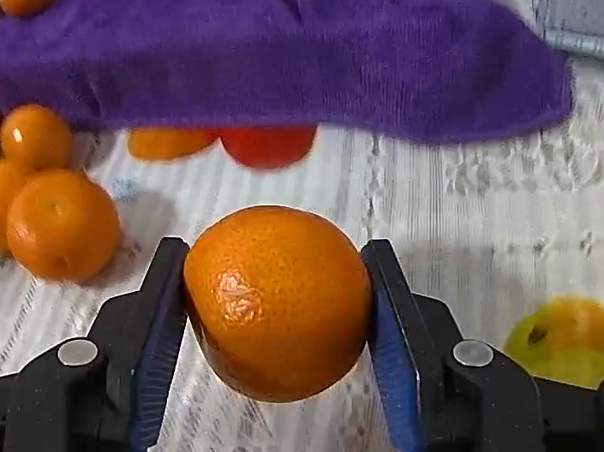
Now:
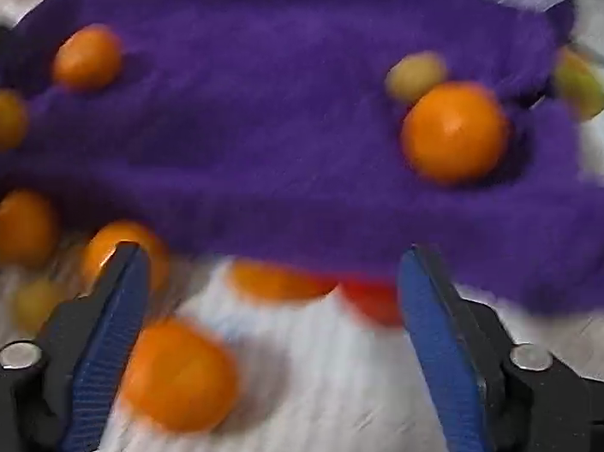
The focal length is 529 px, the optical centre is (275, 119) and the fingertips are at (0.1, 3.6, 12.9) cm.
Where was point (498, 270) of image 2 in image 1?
[375, 94]
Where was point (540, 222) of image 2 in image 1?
[411, 32]
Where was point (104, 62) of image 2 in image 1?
out of view
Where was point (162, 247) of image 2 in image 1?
[69, 124]
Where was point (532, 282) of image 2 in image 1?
[414, 107]
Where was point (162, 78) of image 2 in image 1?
out of view
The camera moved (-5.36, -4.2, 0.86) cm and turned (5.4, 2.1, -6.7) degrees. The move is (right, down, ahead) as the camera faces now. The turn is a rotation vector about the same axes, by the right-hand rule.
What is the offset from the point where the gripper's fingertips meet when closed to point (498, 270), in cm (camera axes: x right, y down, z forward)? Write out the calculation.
In image 1: (375, 94)
Lens distortion: too large to triangulate
Depth: about 17.2 cm
Right of the camera: about 8.0 cm
Down from the camera: about 5.4 cm
From the fingertips = (right, down, depth) - fingertips = (8.0, 5.4, 17.2) - (0.1, 3.6, 12.9) = (7.9, 1.8, 4.3) cm
Would closing now pinch that exact spot? no
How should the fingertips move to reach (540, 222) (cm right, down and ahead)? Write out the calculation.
In image 1: (411, 32)
Lens distortion: too large to triangulate
Depth: about 16.3 cm
Right of the camera: about 9.1 cm
Down from the camera: about 3.5 cm
From the fingertips = (right, down, depth) - fingertips = (9.1, 3.5, 16.3) - (0.1, 3.6, 12.9) = (9.0, -0.1, 3.4) cm
Would closing now pinch that exact spot? no
